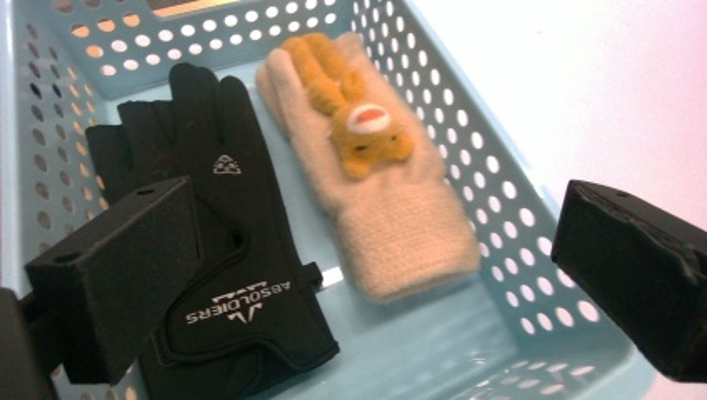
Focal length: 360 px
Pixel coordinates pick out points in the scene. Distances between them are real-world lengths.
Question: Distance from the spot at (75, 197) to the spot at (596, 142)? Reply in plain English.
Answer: It comes to 13.6 inches.

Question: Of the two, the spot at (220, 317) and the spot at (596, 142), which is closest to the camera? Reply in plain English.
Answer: The spot at (220, 317) sits closer.

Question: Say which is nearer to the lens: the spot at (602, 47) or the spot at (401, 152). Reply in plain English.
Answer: The spot at (401, 152) is nearer the lens.

